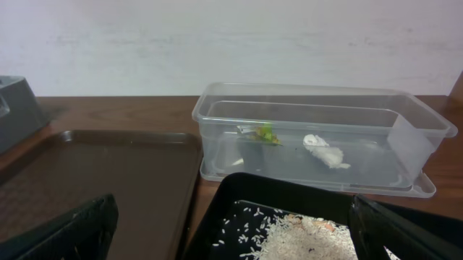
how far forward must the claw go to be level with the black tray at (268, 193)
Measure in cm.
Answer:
Around 16 centimetres.
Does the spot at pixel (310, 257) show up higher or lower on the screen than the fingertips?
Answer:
Lower.
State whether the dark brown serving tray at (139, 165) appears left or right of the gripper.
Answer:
Left.
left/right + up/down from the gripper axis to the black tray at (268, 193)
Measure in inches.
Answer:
2 inches to the right, 5 inches down.
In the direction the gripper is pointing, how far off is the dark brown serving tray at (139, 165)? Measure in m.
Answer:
Around 0.24 metres.
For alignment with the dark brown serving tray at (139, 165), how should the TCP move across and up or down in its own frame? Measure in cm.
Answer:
14 centimetres to the left, 14 centimetres down.
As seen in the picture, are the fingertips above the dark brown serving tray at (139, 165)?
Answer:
No.
